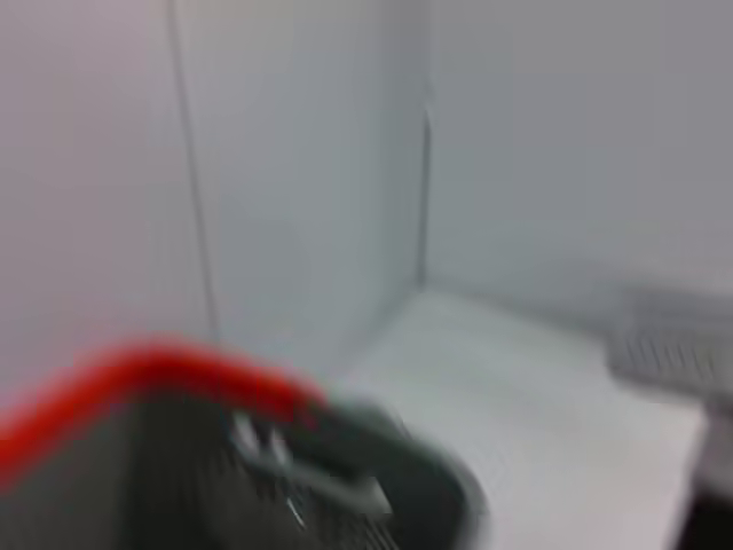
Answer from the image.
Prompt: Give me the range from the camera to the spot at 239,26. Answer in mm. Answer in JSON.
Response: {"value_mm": 503}

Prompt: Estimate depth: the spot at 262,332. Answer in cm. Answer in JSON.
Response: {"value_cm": 63.4}

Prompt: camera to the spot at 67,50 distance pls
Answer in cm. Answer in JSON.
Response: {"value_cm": 38.7}

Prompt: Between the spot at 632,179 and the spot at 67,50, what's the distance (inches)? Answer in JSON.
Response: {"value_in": 22.2}

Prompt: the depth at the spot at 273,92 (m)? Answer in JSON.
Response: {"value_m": 0.559}

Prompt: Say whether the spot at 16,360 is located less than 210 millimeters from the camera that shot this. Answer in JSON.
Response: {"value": false}

